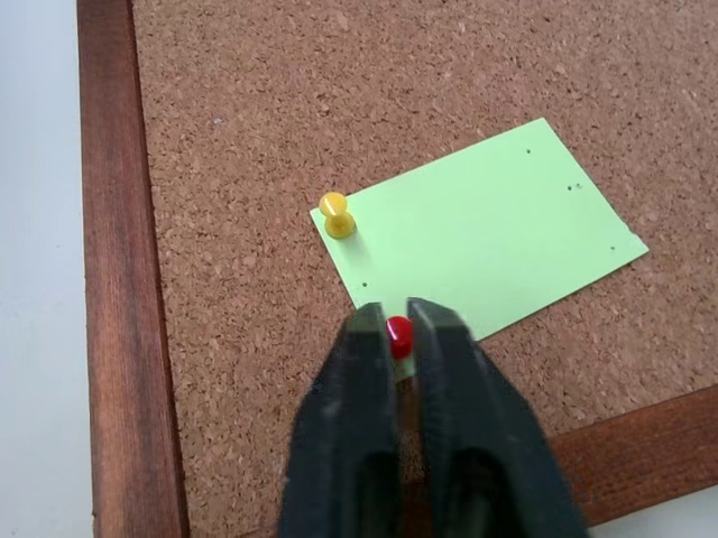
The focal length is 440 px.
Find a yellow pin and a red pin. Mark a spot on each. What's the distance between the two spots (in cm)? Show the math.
Yellow pin: pixel (333, 211), depth ≈ 10.6 cm
Red pin: pixel (397, 333), depth ≈ 9.7 cm
Gap across the image ≈ 3.2 cm
Depth gap = 10.6 - 9.7 = 0.9 cm
Straight-line distance = sqrt(gap across the image^2 + depth gap^2) = sqrt(3.2^2 + 0.9^2) = 3.3 cm
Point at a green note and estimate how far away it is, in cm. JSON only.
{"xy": [478, 237], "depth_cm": 11.9}
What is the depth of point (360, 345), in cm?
7.7
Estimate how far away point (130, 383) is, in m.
0.10
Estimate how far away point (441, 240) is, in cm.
11.8
